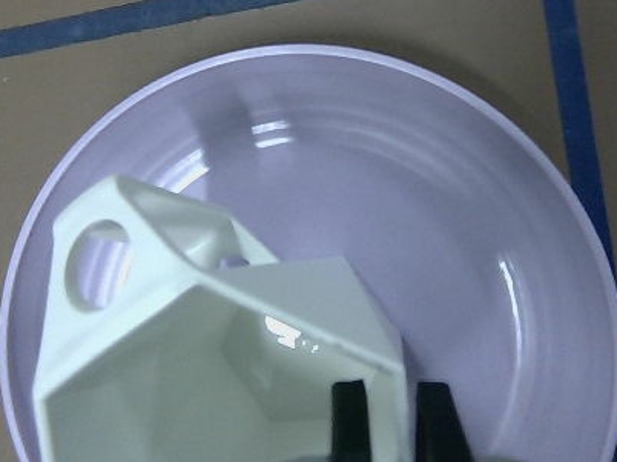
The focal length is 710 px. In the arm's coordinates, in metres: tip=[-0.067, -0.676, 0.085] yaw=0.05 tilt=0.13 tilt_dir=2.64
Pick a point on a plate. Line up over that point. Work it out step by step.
Plate: pixel (356, 155)
Where the gripper would land: (396, 417)
Error right in the picture ≈ -0.015 m
Error up in the picture ≈ 0.057 m
Picture right, in the arm's axes = (cos(yaw), sin(yaw)) = (cos(0.05), sin(0.05)) = (0.999, 0.050)
Picture up, in the arm's axes = (-sin(yaw), cos(yaw)) = (-0.050, 0.999)
Move = error right · picture right + error up · picture up = -0.015 · (0.999, 0.050) + 0.057 · (-0.050, 0.999) = (-0.018, 0.056) m
Target = tip + move = (-0.067, -0.676) + (-0.018, 0.056) = (-0.085, -0.620) m
Length of the move = √((-0.018)² + 0.056²) = 0.059 m
Lined up before moving (within 0.02 m)? 0.059 ≥ 0.02, so no
